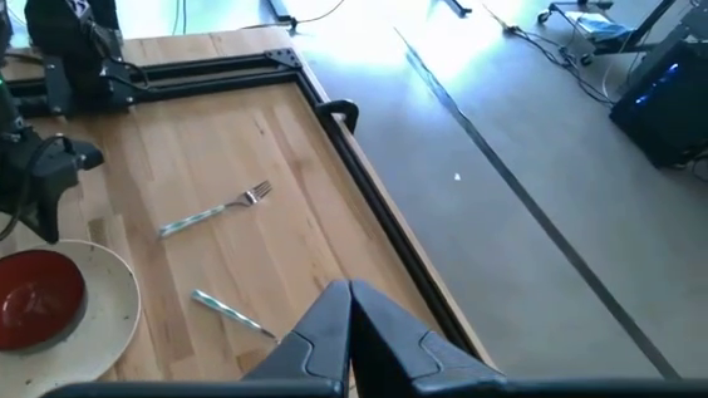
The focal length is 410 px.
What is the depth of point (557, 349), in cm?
156.4
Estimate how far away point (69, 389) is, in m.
0.04
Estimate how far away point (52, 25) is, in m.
0.55
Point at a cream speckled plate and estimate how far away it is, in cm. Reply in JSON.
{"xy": [6, 378], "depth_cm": 44.6}
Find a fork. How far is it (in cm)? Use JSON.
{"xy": [251, 196], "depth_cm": 63.9}
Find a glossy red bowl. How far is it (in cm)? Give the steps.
Position in the image: (23, 300)
Endpoints: (21, 252), (21, 350)
Size in the image = 350 − 252 = 98 px
Actual size ≈ 11.2 cm
Distance from the camera = focal length × actual size ÷ size in the image = 410 × 11.2 ÷ 98 = 46.9 cm
